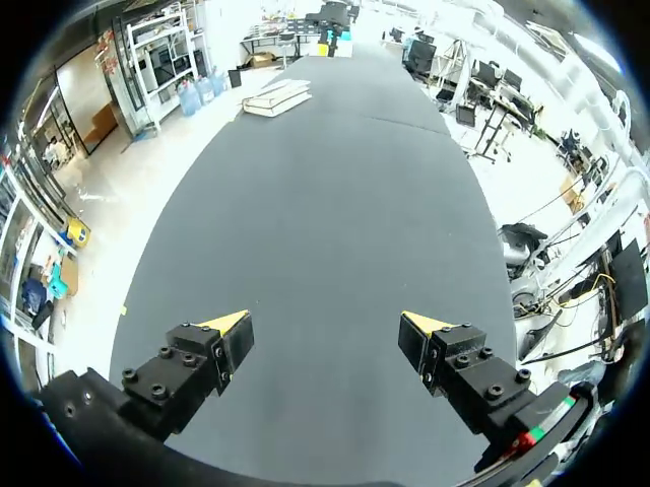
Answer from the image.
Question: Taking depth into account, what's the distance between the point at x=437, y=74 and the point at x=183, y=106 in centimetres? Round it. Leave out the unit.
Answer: 480

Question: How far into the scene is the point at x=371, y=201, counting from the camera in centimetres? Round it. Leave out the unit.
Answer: 37

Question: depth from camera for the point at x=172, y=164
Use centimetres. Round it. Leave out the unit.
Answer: 176

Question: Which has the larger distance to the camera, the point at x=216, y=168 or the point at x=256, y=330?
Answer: point at x=216, y=168

